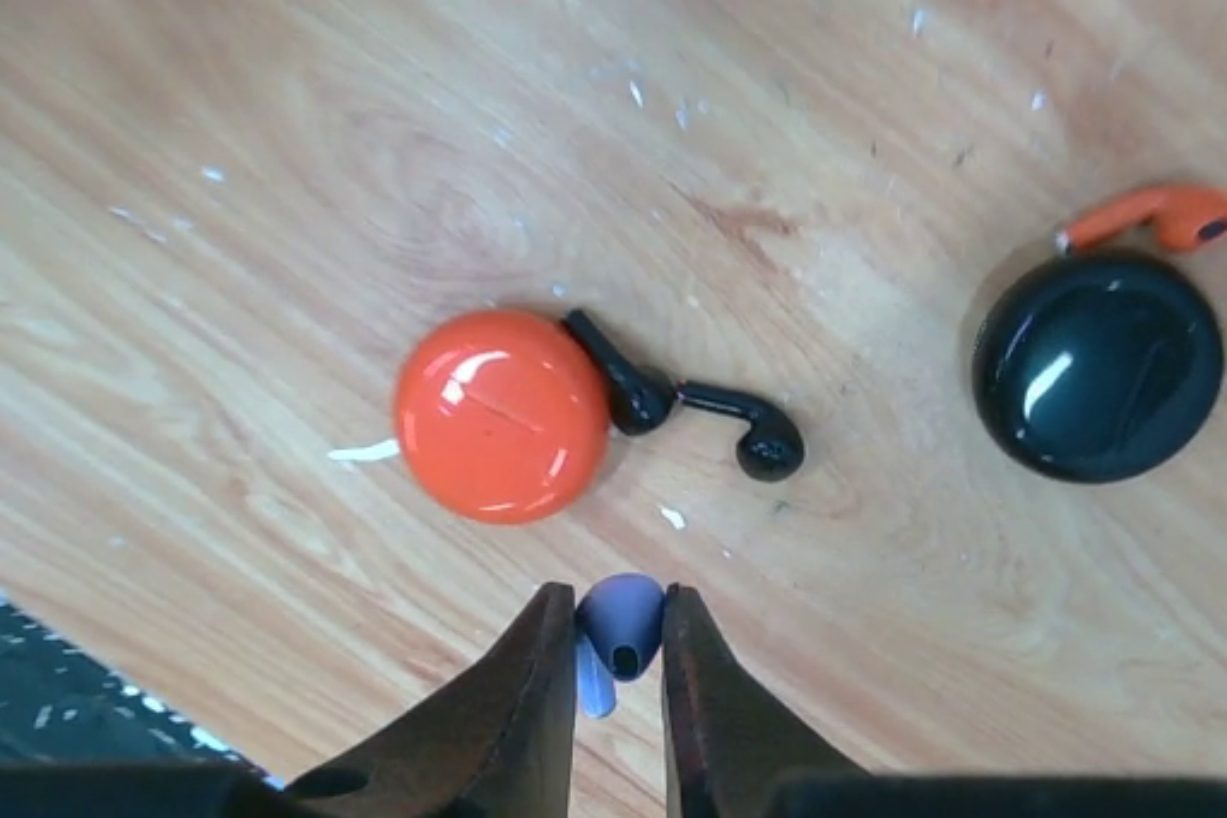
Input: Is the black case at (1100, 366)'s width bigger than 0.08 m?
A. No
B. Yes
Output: A
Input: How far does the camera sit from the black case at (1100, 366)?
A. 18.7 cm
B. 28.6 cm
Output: A
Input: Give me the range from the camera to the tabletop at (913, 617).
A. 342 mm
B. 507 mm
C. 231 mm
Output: C
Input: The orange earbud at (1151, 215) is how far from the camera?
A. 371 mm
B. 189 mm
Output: B
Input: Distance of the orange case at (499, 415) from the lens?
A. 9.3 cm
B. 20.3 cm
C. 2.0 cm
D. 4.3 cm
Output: B
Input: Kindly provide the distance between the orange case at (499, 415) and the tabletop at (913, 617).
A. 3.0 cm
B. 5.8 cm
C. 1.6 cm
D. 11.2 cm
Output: D
